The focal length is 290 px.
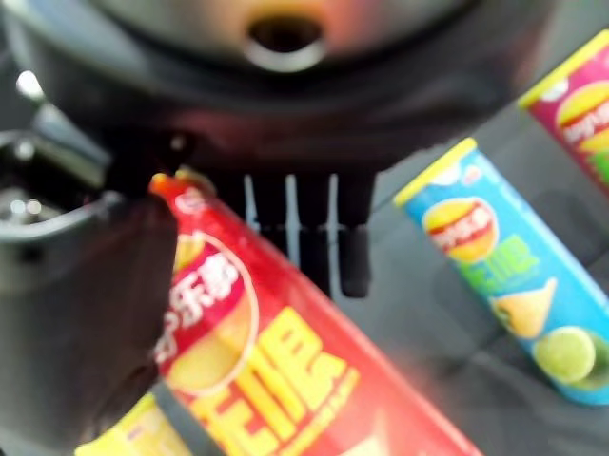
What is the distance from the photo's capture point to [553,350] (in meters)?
0.198

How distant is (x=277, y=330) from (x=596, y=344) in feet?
0.735

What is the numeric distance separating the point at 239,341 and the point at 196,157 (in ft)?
0.178

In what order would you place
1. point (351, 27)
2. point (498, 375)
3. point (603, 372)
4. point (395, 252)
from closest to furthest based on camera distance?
1. point (351, 27)
2. point (603, 372)
3. point (498, 375)
4. point (395, 252)

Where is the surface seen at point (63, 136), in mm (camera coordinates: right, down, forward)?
(-48, -20, 57)

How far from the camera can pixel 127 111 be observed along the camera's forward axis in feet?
0.173

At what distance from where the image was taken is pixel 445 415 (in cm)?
26.0

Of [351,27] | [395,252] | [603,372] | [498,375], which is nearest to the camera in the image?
[351,27]

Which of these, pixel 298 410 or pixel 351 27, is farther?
pixel 298 410

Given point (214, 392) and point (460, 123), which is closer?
point (460, 123)

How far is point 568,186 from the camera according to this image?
324mm

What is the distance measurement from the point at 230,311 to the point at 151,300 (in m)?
0.023

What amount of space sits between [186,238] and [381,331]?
29.0 centimetres

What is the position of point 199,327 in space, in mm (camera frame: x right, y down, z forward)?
(-32, 28, 89)

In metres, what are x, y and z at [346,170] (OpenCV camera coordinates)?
(0.011, -0.018, 0.076)

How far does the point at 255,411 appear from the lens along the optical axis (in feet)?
0.281

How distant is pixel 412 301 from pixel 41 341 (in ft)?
1.084

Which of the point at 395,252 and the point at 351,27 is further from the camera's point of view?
the point at 395,252

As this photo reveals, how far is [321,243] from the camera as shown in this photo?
0.415ft

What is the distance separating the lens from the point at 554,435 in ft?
0.582

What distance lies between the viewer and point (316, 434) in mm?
83

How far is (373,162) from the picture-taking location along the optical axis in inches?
2.76
